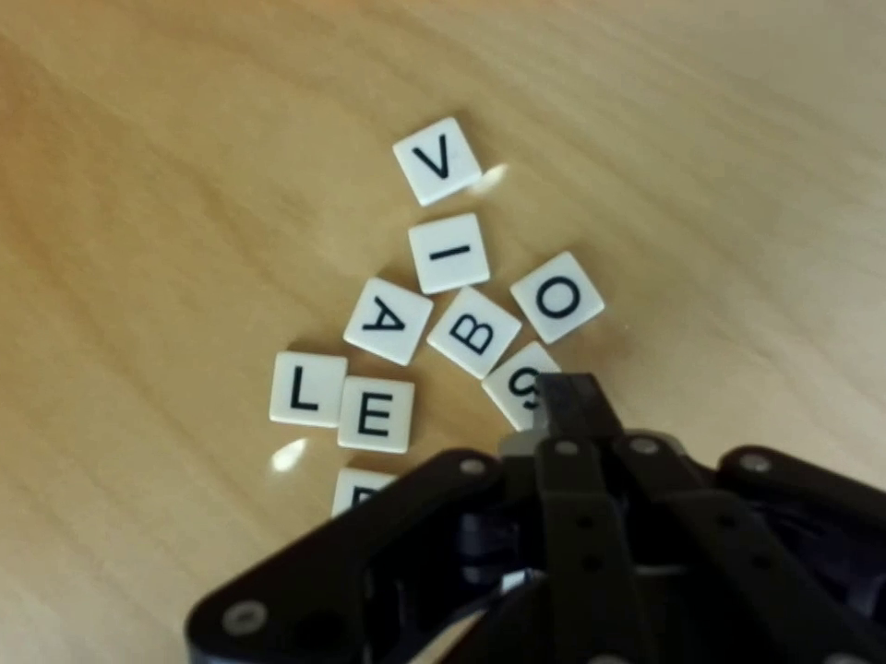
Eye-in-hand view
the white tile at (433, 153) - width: 0.019 metres
